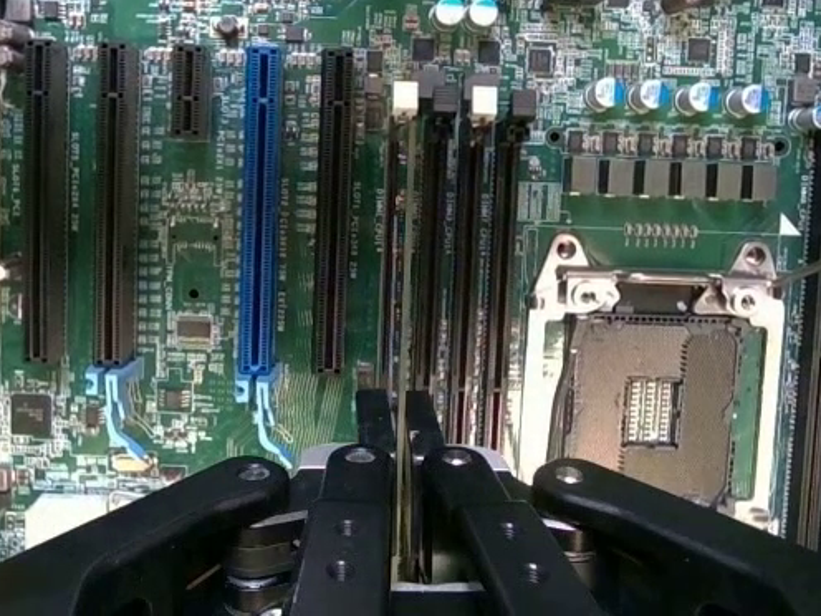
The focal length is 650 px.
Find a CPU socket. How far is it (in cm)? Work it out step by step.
Position in the image: (659, 401)
Endpoints: (521, 371), (779, 386)
Apparent size = sqrt((779 - 521)^2 + (386 - 371)^2) = 258 px
True size ≈ 7.7 cm
Distance = focal length * true size / apparent size = 650 * 7.7 / 258 = 19.4 cm
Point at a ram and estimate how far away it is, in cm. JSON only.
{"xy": [403, 237], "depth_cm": 18.7}
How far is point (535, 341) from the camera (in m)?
0.190
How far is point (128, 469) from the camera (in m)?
0.190
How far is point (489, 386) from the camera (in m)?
0.188
